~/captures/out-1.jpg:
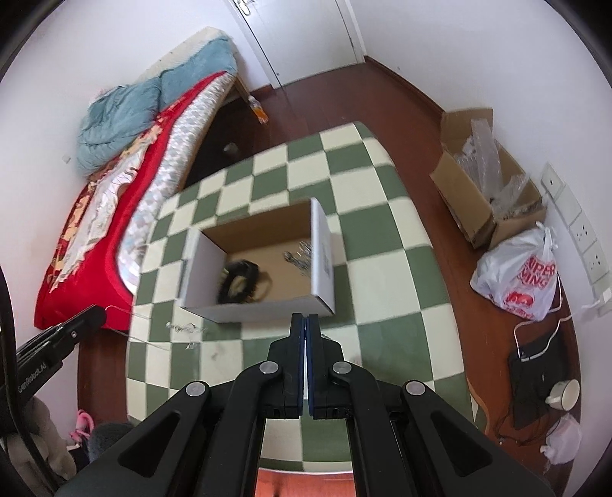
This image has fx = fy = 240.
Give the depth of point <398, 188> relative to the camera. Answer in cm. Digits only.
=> 32.0
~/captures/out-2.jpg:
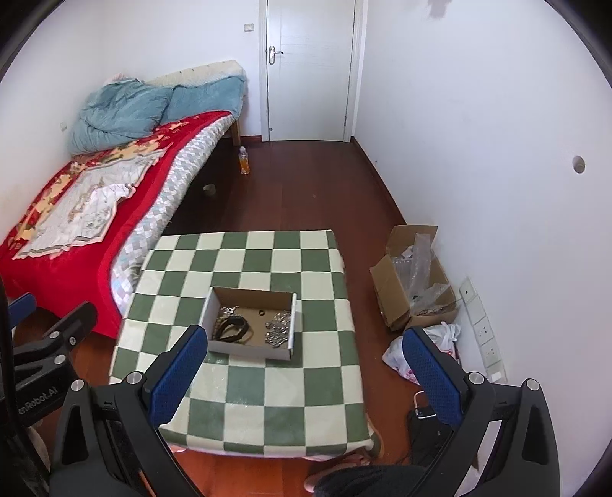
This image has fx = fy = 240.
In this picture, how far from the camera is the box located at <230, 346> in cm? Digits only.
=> 40.0
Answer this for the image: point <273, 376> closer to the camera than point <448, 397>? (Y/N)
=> N
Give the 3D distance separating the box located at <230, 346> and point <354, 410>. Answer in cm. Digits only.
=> 26.6
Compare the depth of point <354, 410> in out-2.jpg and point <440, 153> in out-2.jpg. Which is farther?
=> point <440, 153> in out-2.jpg
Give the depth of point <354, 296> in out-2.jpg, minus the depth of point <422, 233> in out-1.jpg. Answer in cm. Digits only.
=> 79.7
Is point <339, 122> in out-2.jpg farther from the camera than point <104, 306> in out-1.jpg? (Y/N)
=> Y
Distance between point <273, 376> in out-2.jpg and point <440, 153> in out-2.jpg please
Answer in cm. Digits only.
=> 110.0
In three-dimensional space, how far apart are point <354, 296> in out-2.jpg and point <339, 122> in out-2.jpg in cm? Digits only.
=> 192.5
